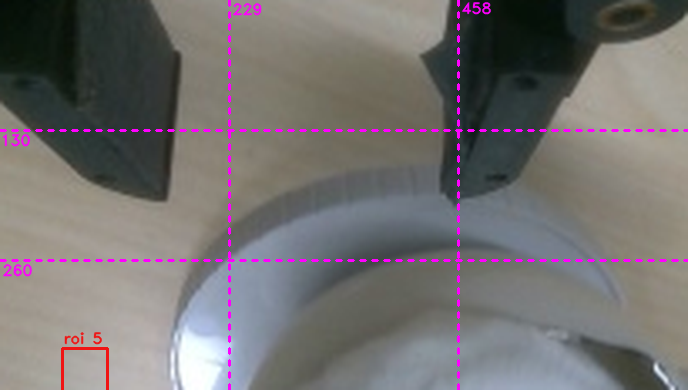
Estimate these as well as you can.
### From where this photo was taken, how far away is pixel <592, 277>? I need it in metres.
0.244 m

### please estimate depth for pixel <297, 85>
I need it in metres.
0.213 m

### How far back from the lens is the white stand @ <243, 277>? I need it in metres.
0.242 m

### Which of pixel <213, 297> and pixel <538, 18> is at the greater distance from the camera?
pixel <213, 297>

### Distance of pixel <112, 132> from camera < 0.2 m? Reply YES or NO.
YES

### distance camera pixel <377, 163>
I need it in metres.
0.230 m

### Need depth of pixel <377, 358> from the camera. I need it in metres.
0.155 m

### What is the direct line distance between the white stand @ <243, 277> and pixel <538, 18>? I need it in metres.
0.185 m

